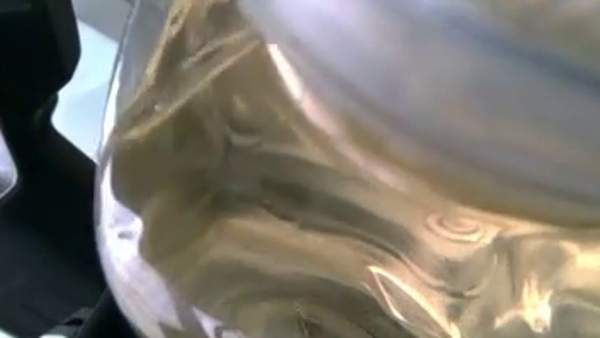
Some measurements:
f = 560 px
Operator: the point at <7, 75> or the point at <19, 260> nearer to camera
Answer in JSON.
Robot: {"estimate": "point at <7, 75>"}
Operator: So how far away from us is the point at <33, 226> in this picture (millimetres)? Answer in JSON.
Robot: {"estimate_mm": 233}
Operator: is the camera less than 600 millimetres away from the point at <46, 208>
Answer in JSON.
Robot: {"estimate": true}
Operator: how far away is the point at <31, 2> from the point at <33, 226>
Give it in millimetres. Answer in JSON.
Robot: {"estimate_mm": 106}
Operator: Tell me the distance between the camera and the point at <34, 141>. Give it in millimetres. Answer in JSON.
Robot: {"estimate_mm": 219}
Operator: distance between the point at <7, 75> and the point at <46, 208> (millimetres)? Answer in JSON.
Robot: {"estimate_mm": 63}
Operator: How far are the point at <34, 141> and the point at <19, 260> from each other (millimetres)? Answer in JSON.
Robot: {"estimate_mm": 58}
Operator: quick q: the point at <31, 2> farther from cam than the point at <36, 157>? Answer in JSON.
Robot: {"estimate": false}
